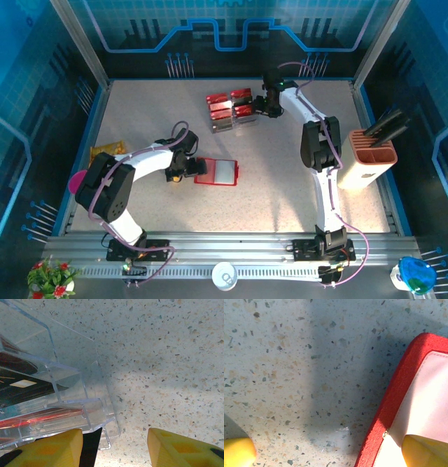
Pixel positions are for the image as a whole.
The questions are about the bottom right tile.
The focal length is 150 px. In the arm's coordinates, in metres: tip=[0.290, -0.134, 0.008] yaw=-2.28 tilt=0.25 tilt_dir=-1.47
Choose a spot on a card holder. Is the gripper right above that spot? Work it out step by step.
Card holder: pixel (394, 401)
Where the gripper would land: (324, 439)
Offset right in the picture ≈ 0.037 m
Offset up in the picture ≈ 0.026 m
Picture right, in the arm's axes = (cos(yaw), sin(yaw)) = (cos(-2.28), sin(-2.28)) = (-0.651, -0.759)
Picture up, in the arm's axes = (-sin(yaw), cos(yaw)) = (0.759, -0.651)
Move = offset right × picture right + offset up × picture up = 0.037 × (-0.651, -0.759) + 0.026 × (0.759, -0.651) = (-0.004, -0.045) m
New position = tip + move = (0.290, -0.134) + (-0.004, -0.045) = (0.286, -0.179) m
Distance to move = √((-0.004)² + (-0.045)²) = 0.045 m
Lined up (within 0.02 m)? 0.045 ≥ 0.02, so no
